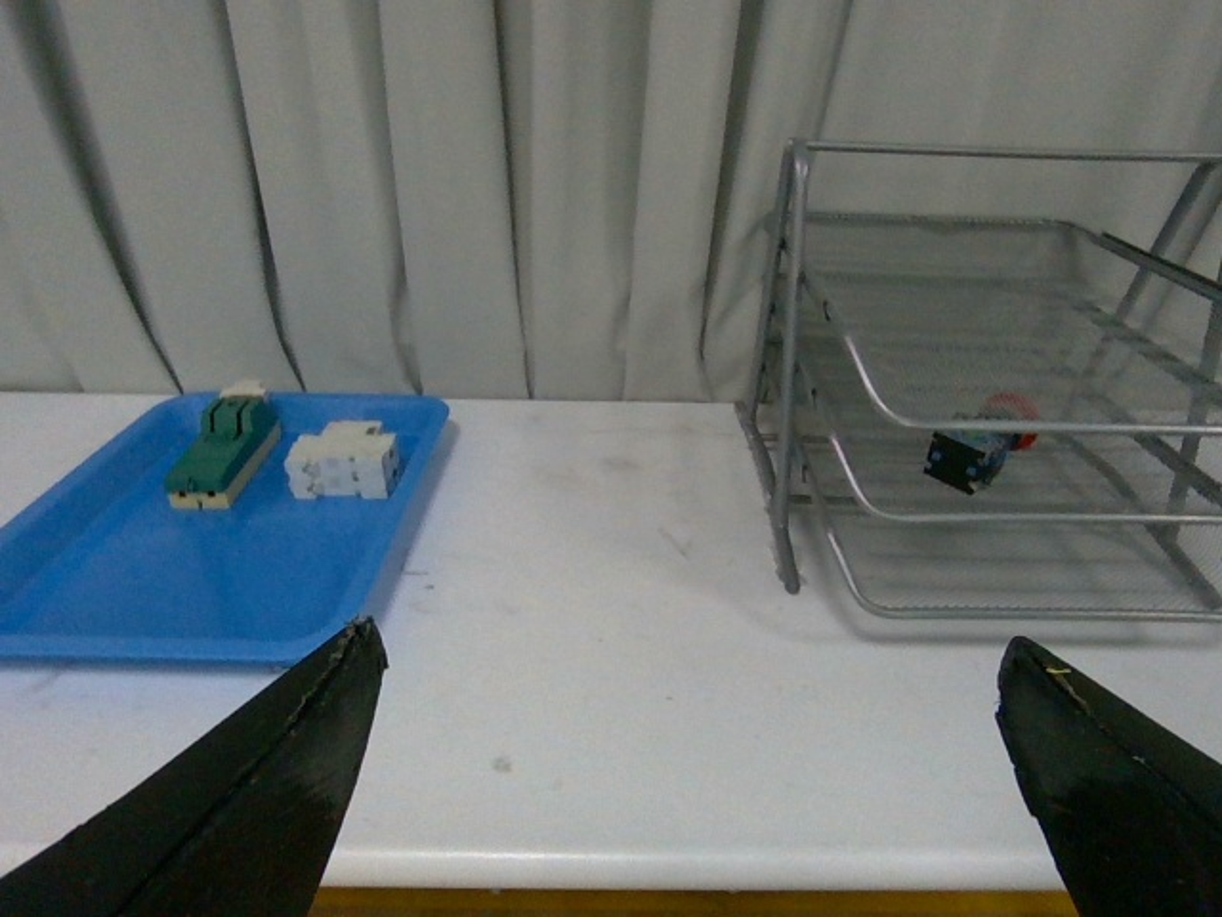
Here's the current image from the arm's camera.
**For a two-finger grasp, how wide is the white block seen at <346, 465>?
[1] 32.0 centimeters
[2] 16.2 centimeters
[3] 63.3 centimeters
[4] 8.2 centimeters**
[4]

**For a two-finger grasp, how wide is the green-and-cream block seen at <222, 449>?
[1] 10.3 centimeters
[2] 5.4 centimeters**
[2]

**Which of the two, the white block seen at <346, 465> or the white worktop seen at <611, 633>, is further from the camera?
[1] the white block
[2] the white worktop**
[1]

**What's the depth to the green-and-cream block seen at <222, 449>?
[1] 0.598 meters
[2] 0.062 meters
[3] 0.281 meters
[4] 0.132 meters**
[1]

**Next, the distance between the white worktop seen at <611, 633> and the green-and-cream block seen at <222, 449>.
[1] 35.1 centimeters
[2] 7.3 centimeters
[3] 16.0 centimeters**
[1]

